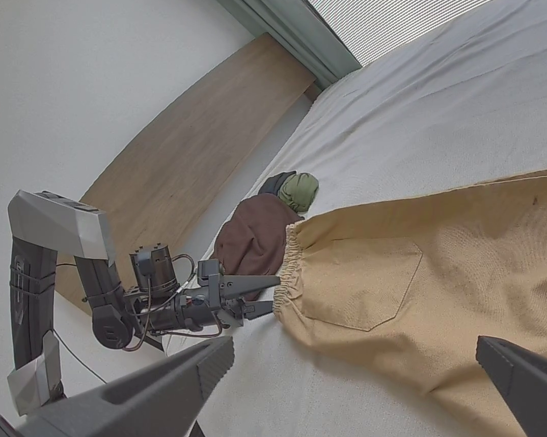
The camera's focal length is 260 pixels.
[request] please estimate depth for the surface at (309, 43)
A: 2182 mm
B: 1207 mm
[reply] B
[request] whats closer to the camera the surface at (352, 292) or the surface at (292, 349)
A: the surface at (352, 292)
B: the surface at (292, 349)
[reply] A
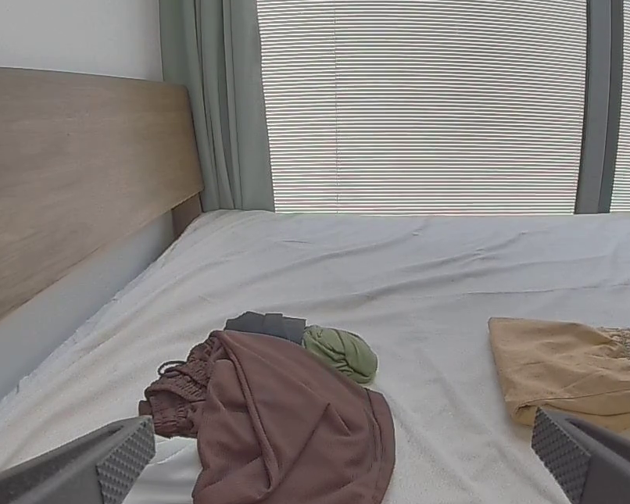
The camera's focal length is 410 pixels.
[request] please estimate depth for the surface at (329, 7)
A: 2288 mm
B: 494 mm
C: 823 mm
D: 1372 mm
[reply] D
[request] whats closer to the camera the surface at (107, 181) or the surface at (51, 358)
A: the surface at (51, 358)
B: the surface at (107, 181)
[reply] A
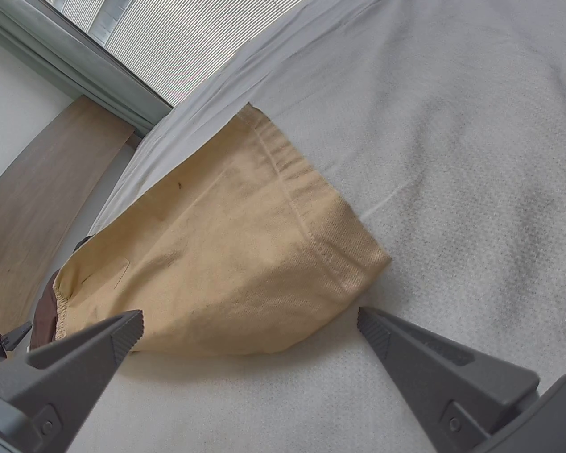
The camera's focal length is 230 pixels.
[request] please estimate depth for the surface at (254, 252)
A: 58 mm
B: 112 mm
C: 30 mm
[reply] B
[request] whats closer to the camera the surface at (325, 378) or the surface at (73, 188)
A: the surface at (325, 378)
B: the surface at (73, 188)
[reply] A
